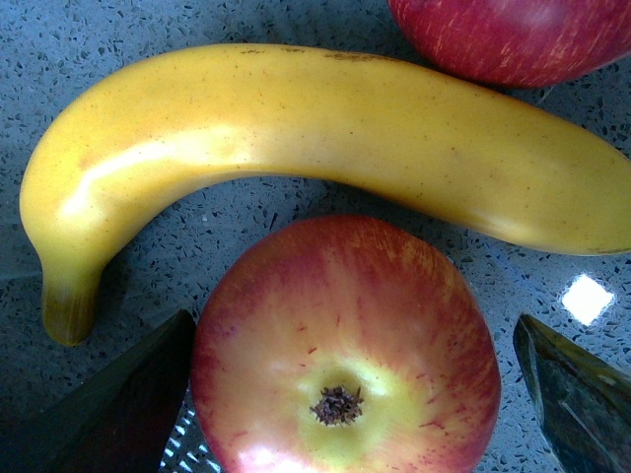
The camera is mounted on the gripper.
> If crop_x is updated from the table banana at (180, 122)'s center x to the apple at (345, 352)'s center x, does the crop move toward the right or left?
Right
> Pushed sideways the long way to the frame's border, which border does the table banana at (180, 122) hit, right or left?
Right
